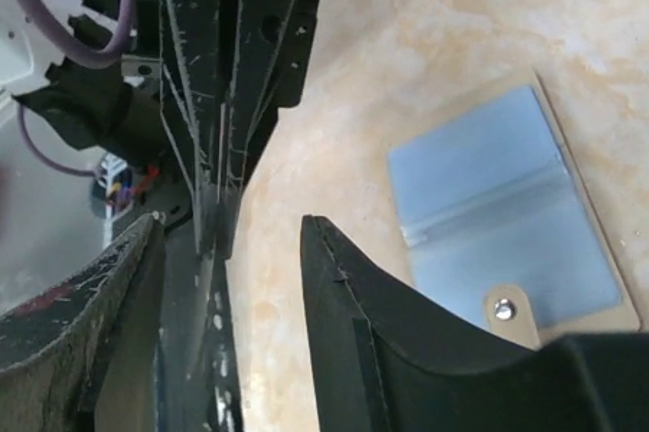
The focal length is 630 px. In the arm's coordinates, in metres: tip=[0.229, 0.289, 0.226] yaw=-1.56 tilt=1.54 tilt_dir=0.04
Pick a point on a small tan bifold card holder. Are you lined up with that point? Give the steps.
Small tan bifold card holder: pixel (512, 258)
Spot straight below the gripper: (537, 412)
Error right in the picture ≈ 0.009 m (as if seen from straight overhead; perspective puts the point's pixel left of the landing spot)
Error up in the picture ≈ 0.073 m
Picture right, in the arm's axes = (cos(yaw), sin(yaw)) = (cos(-1.56), sin(-1.56)) = (0.011, -1.000)
Picture up, in the arm's axes = (-sin(yaw), cos(yaw)) = (1.000, 0.011)
Move = error right × picture right + error up × picture up = 0.009 × (0.011, -1.000) + 0.073 × (1.000, 0.011) = (0.073, -0.008) m
Target = tip + move = (0.229, 0.289) + (0.073, -0.008) = (0.302, 0.281) m
Length of the move = √(0.073² + (-0.008)²) = 0.073 m
Lined up (within 0.02 m)? 0.073 ≥ 0.02, so no
